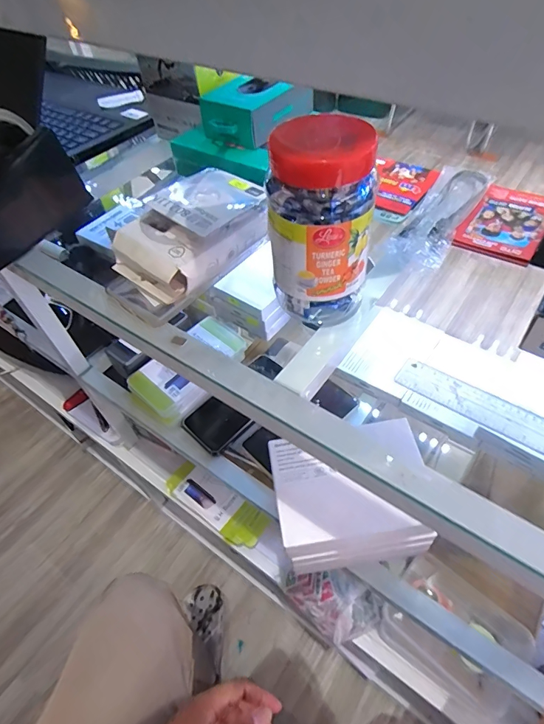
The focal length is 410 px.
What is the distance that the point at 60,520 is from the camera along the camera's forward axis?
40.62 inches

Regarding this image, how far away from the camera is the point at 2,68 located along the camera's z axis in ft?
1.95

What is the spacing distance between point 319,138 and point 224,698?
1.676 feet

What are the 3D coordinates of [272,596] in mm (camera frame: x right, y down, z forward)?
(2, 532, 930)

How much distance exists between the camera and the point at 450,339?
2.015 feet

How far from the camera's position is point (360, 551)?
1.338 feet

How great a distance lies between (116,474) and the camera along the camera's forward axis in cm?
111.9

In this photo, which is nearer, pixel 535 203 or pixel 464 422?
pixel 535 203

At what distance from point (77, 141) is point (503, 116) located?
2067mm

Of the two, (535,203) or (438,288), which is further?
(438,288)

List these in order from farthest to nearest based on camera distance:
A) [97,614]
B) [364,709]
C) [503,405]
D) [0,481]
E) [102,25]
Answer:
[0,481]
[364,709]
[102,25]
[97,614]
[503,405]

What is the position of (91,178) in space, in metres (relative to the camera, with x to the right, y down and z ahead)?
(-0.236, -0.240, 0.549)

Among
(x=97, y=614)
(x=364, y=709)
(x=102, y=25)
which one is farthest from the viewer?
(x=364, y=709)

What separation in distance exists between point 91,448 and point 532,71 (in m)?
2.30

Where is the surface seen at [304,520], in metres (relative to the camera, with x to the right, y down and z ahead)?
(0.030, 0.147, 0.380)

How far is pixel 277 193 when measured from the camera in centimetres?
28.6

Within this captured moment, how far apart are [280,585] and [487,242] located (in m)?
0.58

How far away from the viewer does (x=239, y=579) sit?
957 millimetres

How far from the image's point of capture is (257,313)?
24.76 inches

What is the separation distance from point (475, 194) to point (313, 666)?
0.91 metres

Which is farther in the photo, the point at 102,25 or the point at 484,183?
the point at 102,25

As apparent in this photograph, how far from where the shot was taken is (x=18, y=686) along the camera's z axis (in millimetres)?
822

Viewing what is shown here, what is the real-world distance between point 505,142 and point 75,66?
2.11 metres
